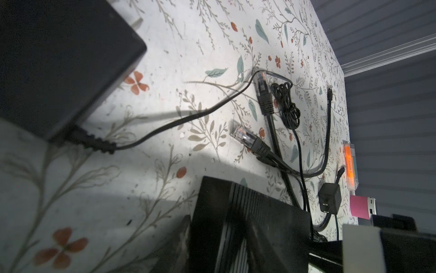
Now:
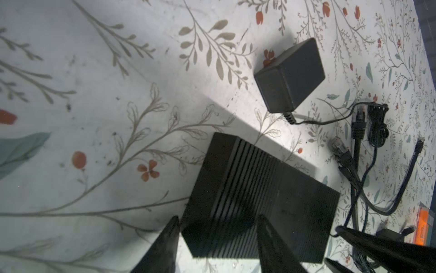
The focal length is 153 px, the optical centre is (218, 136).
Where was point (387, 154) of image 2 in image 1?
[307, 114]
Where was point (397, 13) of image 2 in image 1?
out of view
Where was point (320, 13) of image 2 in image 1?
out of view
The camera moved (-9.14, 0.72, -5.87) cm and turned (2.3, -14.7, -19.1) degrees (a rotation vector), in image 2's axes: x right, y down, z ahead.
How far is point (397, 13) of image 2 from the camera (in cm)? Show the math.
Same point in image 1: out of view, so can't triangulate
Depth by eye: about 26.5 cm
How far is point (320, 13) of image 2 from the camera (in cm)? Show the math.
Same point in image 1: out of view, so can't triangulate
Depth by eye: about 16.2 cm
